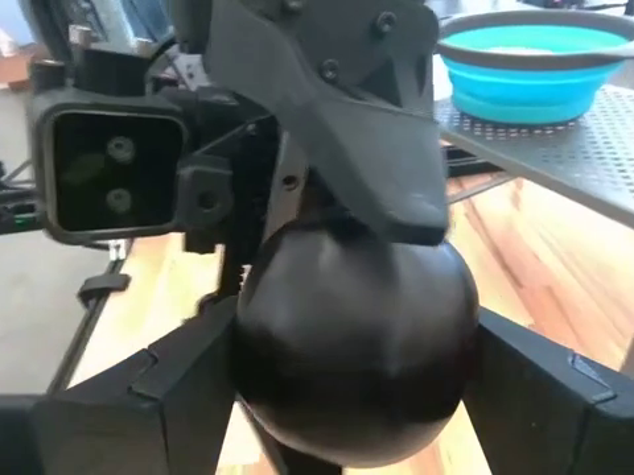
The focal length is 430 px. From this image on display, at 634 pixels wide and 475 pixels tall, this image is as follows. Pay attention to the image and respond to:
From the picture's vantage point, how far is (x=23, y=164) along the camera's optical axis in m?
3.109

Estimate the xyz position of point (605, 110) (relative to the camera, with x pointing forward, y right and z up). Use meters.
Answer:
(0.448, 0.303, 0.134)

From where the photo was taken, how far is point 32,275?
2.025 metres

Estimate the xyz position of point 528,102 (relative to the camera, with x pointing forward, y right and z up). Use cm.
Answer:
(39.8, 19.8, 12.6)

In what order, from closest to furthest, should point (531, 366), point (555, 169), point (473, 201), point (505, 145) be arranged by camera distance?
point (531, 366) < point (555, 169) < point (505, 145) < point (473, 201)

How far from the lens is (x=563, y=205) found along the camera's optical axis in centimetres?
58.2

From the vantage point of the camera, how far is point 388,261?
3.13 inches

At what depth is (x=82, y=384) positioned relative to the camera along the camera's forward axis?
62mm

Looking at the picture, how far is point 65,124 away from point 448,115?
430 mm

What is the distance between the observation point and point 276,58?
0.319 ft

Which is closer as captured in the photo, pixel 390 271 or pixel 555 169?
pixel 390 271

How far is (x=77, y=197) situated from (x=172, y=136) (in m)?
0.035

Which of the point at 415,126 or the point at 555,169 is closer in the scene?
the point at 415,126

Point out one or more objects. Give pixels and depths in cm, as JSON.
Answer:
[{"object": "dark blackish round fruit", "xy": [350, 345], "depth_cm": 7.6}]

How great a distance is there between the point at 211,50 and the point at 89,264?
87.56 inches

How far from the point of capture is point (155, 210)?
14.4 centimetres

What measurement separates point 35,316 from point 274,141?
81.06 inches

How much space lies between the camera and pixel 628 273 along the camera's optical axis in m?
0.467
